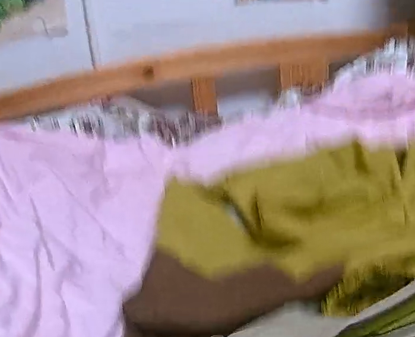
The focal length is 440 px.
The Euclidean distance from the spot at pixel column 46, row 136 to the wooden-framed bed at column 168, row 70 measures 31.4 centimeters.
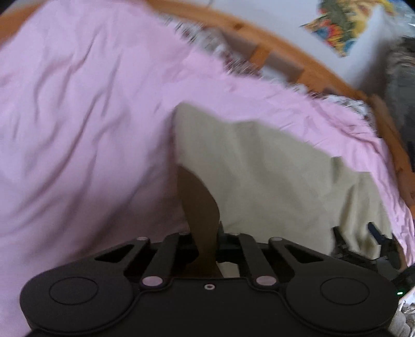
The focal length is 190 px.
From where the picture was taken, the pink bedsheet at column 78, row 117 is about 16.9 centimeters away.
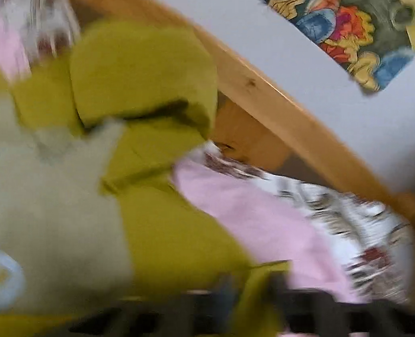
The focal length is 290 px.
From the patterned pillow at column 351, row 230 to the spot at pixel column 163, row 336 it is 29.4 centimeters.
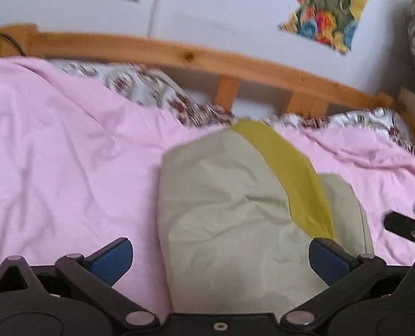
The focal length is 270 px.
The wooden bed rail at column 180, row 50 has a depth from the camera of 57.1 centimeters.
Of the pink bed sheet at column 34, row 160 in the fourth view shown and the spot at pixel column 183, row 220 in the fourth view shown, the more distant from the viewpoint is the pink bed sheet at column 34, row 160 in the fourth view shown.
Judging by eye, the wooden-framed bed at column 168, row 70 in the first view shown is 88.4 centimeters from the camera.
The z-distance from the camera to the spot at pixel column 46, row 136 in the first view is 66.6 centimeters.
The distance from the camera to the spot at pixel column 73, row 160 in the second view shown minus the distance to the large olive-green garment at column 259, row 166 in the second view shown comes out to -12.6 centimeters.
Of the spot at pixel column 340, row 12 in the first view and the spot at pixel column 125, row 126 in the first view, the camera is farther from the spot at pixel column 340, row 12 in the first view.
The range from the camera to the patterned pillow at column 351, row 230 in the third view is 30.0 centimeters.
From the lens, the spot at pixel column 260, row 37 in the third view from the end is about 46.5 centimeters away.
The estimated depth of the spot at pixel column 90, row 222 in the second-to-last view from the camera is 22.8 centimeters.
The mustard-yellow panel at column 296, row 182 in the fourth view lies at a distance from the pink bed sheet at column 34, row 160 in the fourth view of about 33.9 centimeters.
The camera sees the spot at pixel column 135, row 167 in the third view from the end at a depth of 22.6 centimeters.
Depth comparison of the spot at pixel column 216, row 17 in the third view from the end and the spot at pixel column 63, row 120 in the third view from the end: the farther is the spot at pixel column 216, row 17 in the third view from the end.
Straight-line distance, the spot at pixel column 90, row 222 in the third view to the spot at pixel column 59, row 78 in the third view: 19.7 centimeters.
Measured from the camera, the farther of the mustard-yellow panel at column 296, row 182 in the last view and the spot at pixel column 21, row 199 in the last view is the mustard-yellow panel at column 296, row 182 in the last view.
